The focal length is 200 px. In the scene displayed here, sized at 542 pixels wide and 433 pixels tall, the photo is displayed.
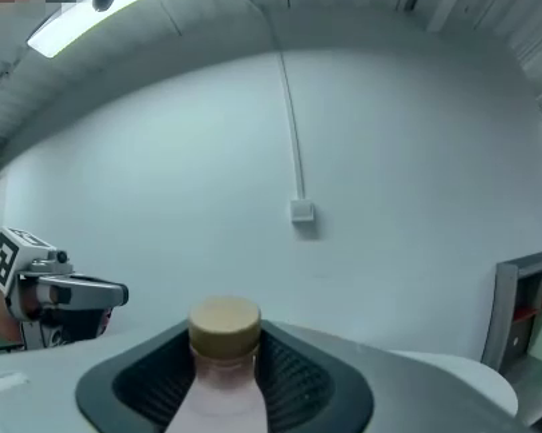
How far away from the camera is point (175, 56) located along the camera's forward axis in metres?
1.005

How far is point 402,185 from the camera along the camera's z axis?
33.18 inches

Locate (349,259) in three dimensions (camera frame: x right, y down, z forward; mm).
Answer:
(330, 176, 829)

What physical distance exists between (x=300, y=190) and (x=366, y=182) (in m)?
0.285

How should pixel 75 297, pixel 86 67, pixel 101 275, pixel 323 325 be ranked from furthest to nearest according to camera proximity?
1. pixel 86 67
2. pixel 101 275
3. pixel 323 325
4. pixel 75 297

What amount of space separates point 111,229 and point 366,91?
153.2 centimetres

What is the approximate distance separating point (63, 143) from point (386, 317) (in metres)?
2.385

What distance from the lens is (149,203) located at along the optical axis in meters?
0.915

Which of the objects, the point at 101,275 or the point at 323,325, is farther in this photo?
the point at 101,275

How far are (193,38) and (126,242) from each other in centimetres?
137.5

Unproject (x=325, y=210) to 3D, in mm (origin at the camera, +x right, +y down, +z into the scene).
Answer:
(229, -25, 854)

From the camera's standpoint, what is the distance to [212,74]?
0.963 meters

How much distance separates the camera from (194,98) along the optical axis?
95.6 centimetres

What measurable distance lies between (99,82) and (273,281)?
191.9 centimetres

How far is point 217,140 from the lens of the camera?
91.8 cm

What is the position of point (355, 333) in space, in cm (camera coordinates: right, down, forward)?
(38.0, 49.4, 79.8)

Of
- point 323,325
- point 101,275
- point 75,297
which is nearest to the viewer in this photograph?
point 75,297

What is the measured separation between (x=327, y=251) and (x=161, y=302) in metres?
0.822

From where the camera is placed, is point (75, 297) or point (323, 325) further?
point (323, 325)

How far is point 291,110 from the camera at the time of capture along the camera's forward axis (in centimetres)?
90.5

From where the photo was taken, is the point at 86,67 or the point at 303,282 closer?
the point at 303,282

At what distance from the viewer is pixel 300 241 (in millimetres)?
850

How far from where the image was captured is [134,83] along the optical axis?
1.016m
